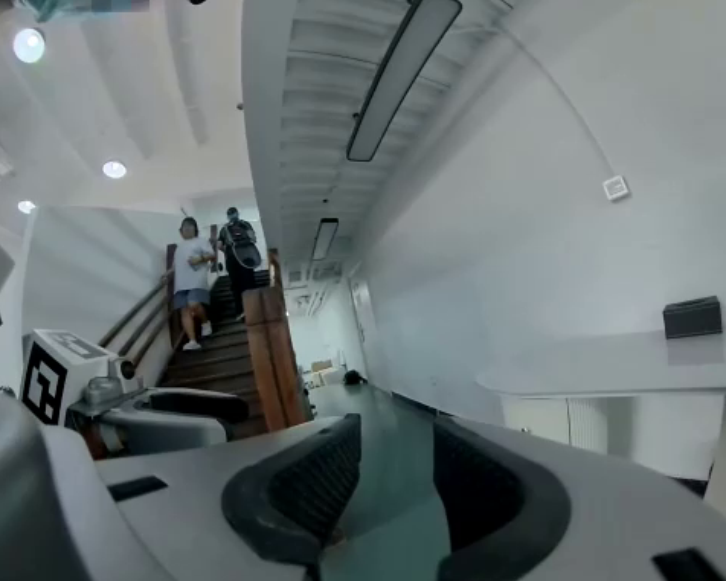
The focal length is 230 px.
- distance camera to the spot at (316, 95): 141 centimeters
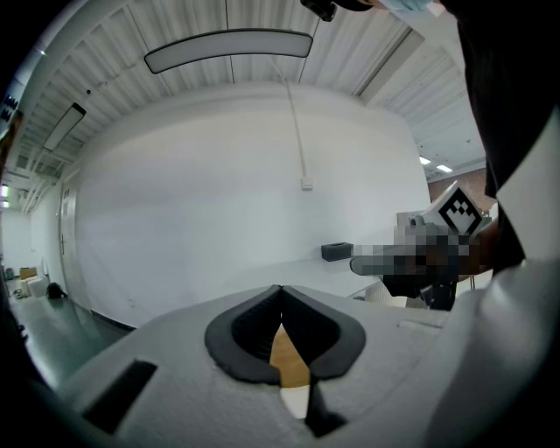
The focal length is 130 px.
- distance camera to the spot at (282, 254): 97 centimeters
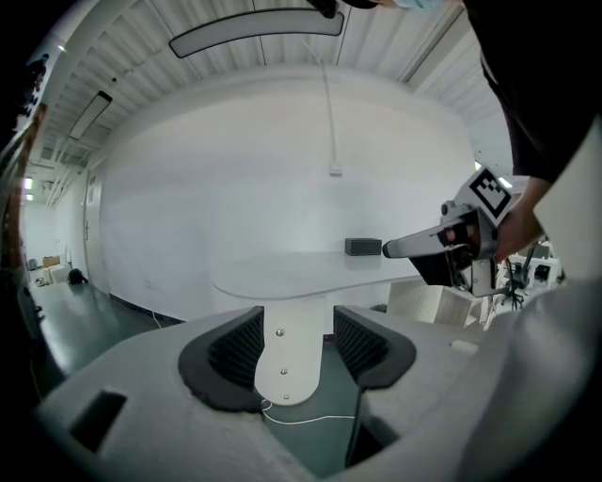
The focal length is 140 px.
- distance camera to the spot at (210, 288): 99 centimeters
